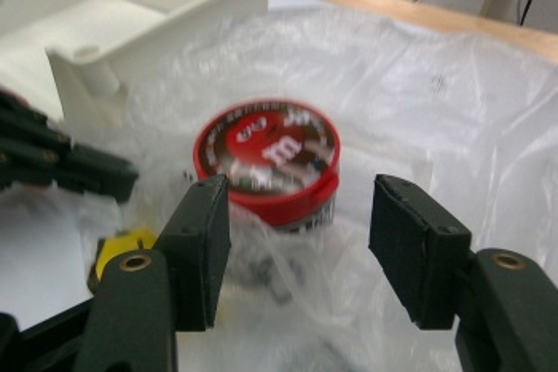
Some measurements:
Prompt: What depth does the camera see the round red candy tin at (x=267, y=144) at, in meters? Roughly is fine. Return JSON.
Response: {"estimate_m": 0.15}

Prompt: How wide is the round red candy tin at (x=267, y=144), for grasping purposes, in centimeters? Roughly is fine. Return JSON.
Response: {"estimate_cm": 6}

